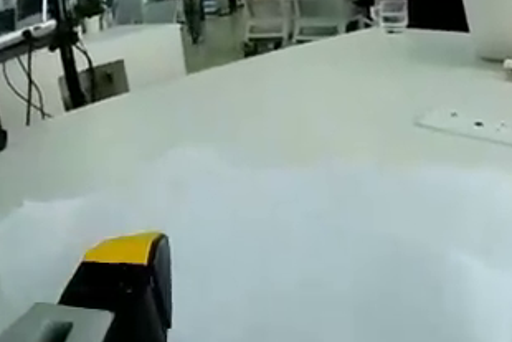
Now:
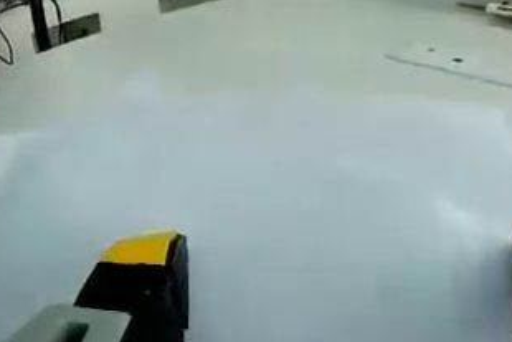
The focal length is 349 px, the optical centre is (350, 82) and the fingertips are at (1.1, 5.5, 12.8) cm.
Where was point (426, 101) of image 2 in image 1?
[445, 167]
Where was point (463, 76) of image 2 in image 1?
[481, 140]
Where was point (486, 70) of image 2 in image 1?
[503, 132]
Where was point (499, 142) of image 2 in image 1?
[511, 207]
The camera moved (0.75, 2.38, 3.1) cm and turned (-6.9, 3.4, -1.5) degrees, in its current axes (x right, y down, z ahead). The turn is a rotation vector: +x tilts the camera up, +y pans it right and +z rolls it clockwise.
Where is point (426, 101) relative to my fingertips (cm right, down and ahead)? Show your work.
Same point in image 1: (445, 167)
Lens distortion: too large to triangulate
Estimated depth: about 22.9 cm
Right of the camera = (x - centre x) * depth / focal length = (426 - 350) * 22.9 / 349 = 5.0 cm
Down from the camera = (y - centre y) * depth / focal length = (101 - 82) * 22.9 / 349 = 1.2 cm
Offset = (right, down, depth) - fingertips = (5.0, 1.2, 22.9) - (1.1, 5.5, 12.8) = (3.9, -4.3, 10.1) cm
Between the fingers? no
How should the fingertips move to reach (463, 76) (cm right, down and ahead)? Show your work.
Same point in image 1: (481, 140)
Lens distortion: too large to triangulate
Estimated depth: about 26.9 cm
Right of the camera: about 9.0 cm
Down from the camera: about -0.5 cm
Offset = (right, down, depth) - fingertips = (9.0, -0.5, 26.9) - (1.1, 5.5, 12.8) = (7.9, -6.0, 14.1) cm
Between the fingers? no
